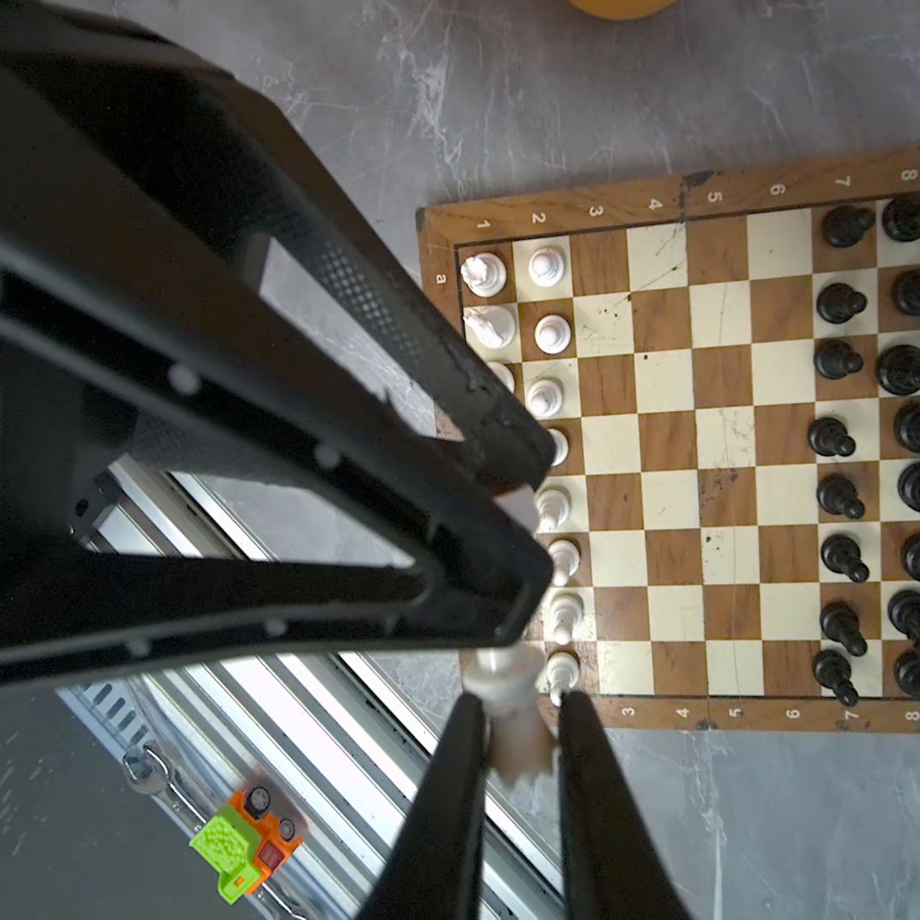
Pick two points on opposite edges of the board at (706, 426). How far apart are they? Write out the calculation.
Actual size ≈ 23.8 cm
Edge pixels: (705, 172), (708, 727)
Apparent size = sqrt((708 - 705)^2 + (727 - 172)^2) = 555 px
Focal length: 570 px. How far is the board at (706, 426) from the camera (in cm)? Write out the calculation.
Depth = focal length * actual size / apparent size = 570 * 23.8 / 555 = 24.4 cm
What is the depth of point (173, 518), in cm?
32.7
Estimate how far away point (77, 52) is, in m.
0.069
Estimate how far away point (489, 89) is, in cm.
26.8
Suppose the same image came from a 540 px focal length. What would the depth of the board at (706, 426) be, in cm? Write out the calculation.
Depth = focal length * actual size / apparent size = 540 * 23.8 / 555 = 23.2 cm
